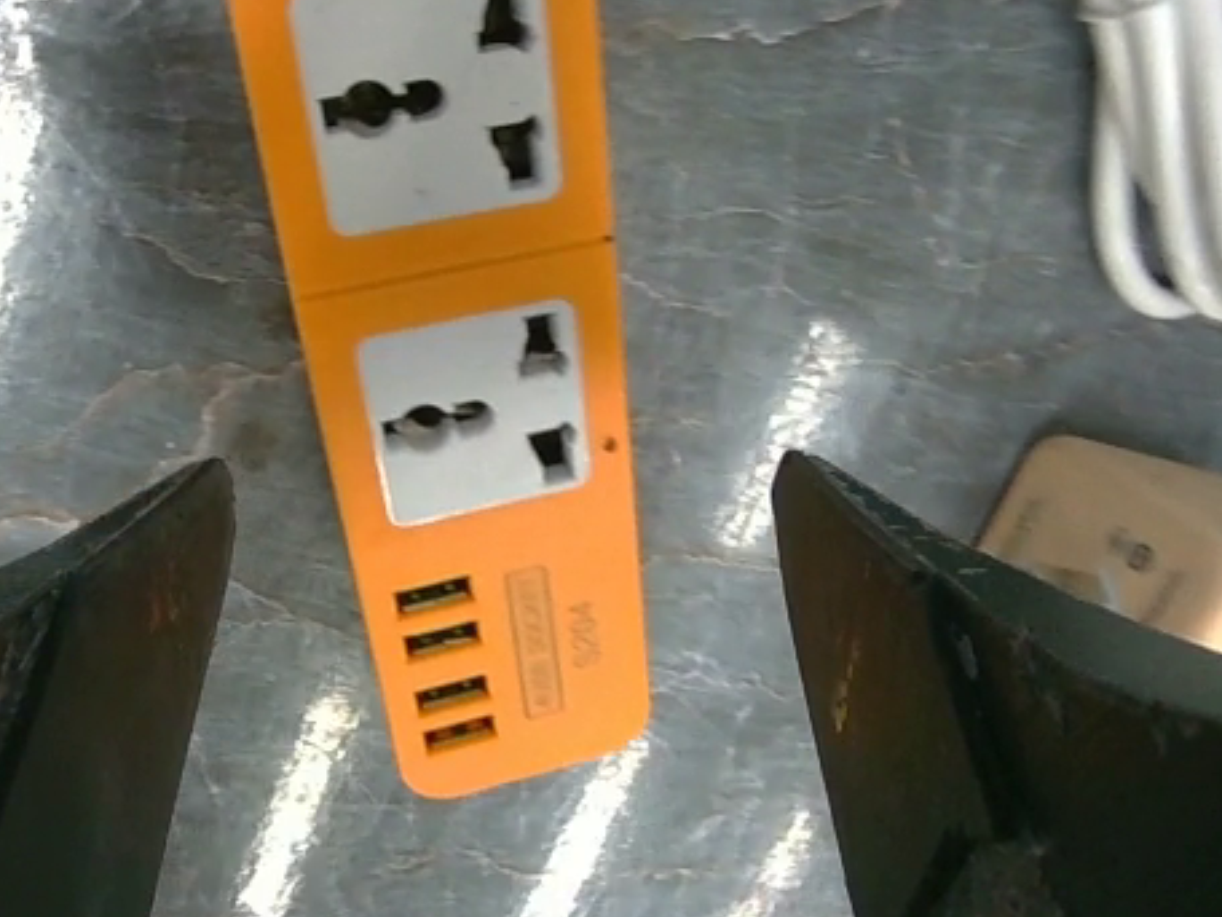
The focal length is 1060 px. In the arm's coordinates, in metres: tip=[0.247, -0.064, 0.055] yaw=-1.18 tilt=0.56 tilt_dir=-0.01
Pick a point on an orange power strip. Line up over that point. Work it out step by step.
Orange power strip: pixel (448, 304)
Where the gripper would land: (476, 435)
Offset right in the image ≈ -0.004 m
Offset up in the image ≈ 0.022 m
Image right, in the arm's axes = (cos(yaw), sin(yaw)) = (cos(-1.18), sin(-1.18)) = (0.381, -0.925)
Image up, in the arm's axes = (-sin(yaw), cos(yaw)) = (0.925, 0.381)
Move = offset right · image right + offset up · image up = -0.004 · (0.381, -0.925) + 0.022 · (0.925, 0.381) = (0.019, 0.012) m
Target = tip + move = (0.247, -0.064) + (0.019, 0.012) = (0.266, -0.052) m
Length of the move = √(0.019² + 0.012²) = 0.022 m
Already lined up (within 0.02 m)? 0.022 ≥ 0.02, so no
